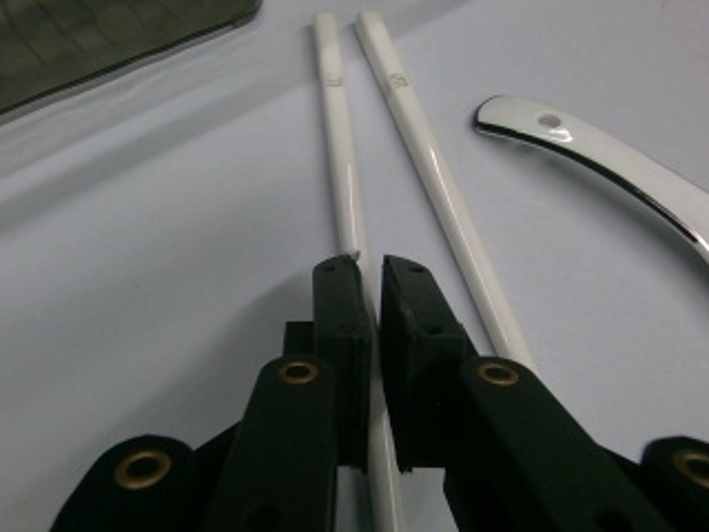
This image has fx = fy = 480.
The spot at [586, 386] appears at a camera distance of 0.120 metres.
Comparing the spot at [555, 404] with the spot at [395, 271], the nearer to the camera is the spot at [555, 404].
The spot at [213, 149] has a depth from the camera of 0.130 metres.
From where the picture was taken, the spot at [366, 510] is about 0.087 metres away.
